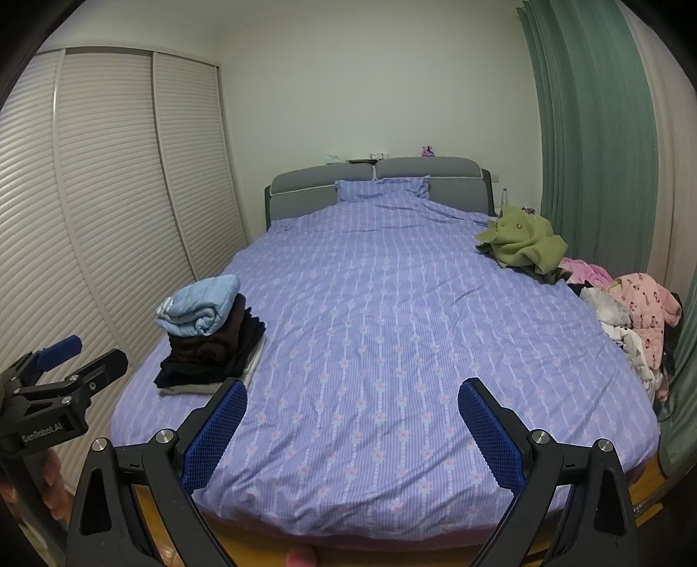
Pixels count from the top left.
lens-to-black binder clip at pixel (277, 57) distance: no black binder clip visible
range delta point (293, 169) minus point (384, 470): 177.8 cm
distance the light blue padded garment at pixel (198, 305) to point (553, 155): 249.3 cm
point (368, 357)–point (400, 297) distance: 30.1 cm
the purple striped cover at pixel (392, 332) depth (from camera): 78.3 cm
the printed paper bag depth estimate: not in the image
